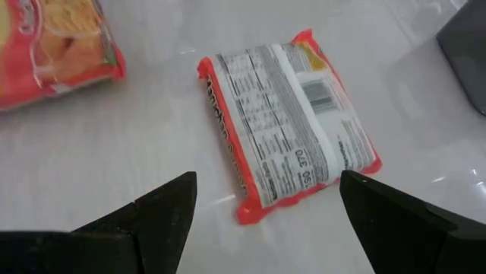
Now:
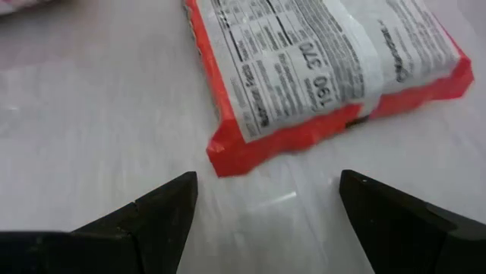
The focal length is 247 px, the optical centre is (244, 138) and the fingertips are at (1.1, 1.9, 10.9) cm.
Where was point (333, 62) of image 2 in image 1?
[313, 163]
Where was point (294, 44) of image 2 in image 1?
[292, 150]
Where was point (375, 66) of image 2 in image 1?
[334, 165]
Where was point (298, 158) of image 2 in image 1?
[285, 209]
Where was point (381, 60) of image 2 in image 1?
[338, 161]
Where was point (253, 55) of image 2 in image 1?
[268, 155]
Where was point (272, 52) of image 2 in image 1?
[280, 155]
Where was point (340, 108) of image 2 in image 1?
[312, 187]
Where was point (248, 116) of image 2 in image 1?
[266, 195]
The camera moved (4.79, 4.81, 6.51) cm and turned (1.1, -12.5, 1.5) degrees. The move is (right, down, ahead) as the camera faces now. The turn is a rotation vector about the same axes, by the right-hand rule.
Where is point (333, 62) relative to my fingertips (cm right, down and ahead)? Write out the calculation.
Same point in image 1: (313, 163)
Lens distortion: small
Corrected for the turn = (313, 163) rotated by (-1.1, 12.5, -1.5) degrees = (377, 168)
Disparity in y = 168 - 62 = 106 px
Pixels from centre = 168 - 138 = 30 px
Depth = (focal length × move down - pixels from centre × move ahead) / disparity = (247 × 4.81 - 30 × 6.51) / 106 = (1188.07 - 195.3) / 106 = 992.77 / 106 = 9.4 cm
Right of the camera = (x - centre x) × depth / focal length = (333 - 244) × 9.4 / 247 = 3.4 cm
Down from the camera = (y - centre y) × depth / focal length = (62 - 138) × 9.4 / 247 = -2.9 cm
Offset = (right, down, depth) - fingertips = (3.4, -2.9, 9.4) - (1.1, 1.9, 10.9) = (2.3, -4.8, -1.5) cm
Between the fingers? no
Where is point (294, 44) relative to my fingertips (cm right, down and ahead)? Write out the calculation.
Same point in image 1: (292, 150)
Lens distortion: small
Corrected for the turn = (292, 150) rotated by (-1.1, 12.5, -1.5) degrees = (352, 154)
Disparity in y = 154 - 44 = 110 px
Pixels from centre = 154 - 138 = 16 px
Depth = (focal length × move down - pixels from centre × move ahead) / disparity = (247 × 4.81 - 16 × 6.51) / 110 = (1188.07 - 104.16) / 110 = 1083.91 / 110 = 9.9 cm
Right of the camera = (x - centre x) × depth / focal length = (294 - 244) × 9.9 / 247 = 2.0 cm
Down from the camera = (y - centre y) × depth / focal length = (44 - 138) × 9.9 / 247 = -3.8 cm
Offset = (right, down, depth) - fingertips = (2.0, -3.8, 9.9) - (1.1, 1.9, 10.9) = (0.9, -5.7, -1.0) cm
Between the fingers? no
